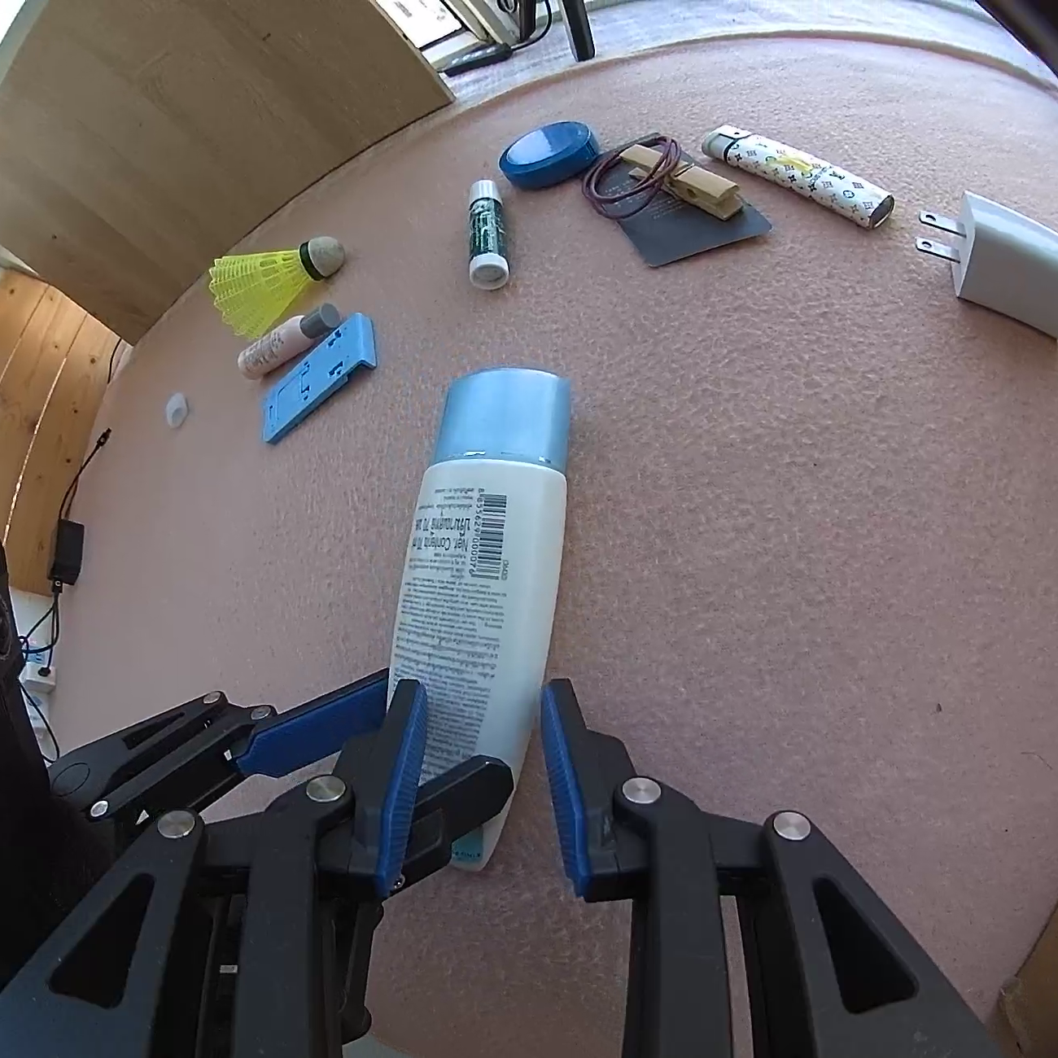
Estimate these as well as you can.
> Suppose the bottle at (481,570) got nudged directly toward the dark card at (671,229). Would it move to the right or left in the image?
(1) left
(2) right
2
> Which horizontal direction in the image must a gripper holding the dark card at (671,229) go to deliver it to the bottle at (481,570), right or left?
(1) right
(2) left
2
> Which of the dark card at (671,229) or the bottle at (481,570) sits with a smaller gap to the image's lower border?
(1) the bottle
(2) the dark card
1
